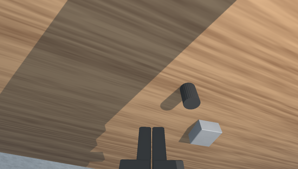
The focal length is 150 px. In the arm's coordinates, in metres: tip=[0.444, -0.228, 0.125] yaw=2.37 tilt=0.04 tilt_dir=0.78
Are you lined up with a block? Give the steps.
Block: at (204, 133)
Spot straight below the gripper: (151, 76)
Error right in the picture: about 0.089 m
Error up in the picture: about -0.102 m
Picture right, in the arm's axes = (cos(yaw), sin(yaw)) = (cos(2.37), sin(2.37)) = (-0.717, 0.697)
Picture up, in the arm's axes = (-sin(yaw), cos(yaw)) = (-0.697, -0.717)
Move = error right * picture right + error up * picture up = 0.089 * (-0.717, 0.697) + (-0.102) * (-0.697, -0.717) = (0.007, 0.135) m
Target = tip + move = (0.444, -0.228) + (0.007, 0.135) = (0.451, -0.093) m
Distance to move = sqrt(0.007^2 + 0.135^2) = 0.135 m
Lined up (within 0.02 m)? 0.135 >= 0.02, so no
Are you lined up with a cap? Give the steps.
Cap: at (189, 96)
Spot straight below the gripper: (151, 76)
Error right in the picture: about 0.048 m
Error up in the picture: about -0.011 m
Picture right, in the arm's axes = (cos(yaw), sin(yaw)) = (cos(2.37), sin(2.37)) = (-0.717, 0.697)
Picture up, in the arm's axes = (-sin(yaw), cos(yaw)) = (-0.697, -0.717)
Move = error right * picture right + error up * picture up = 0.048 * (-0.717, 0.697) + (-0.011) * (-0.697, -0.717) = (-0.027, 0.041) m
Target = tip + move = (0.444, -0.228) + (-0.027, 0.041) = (0.417, -0.187) m
Distance to move = sqrt((-0.027)^2 + 0.041^2) = 0.049 m
Lined up (within 0.02 m)? 0.049 >= 0.02, so no
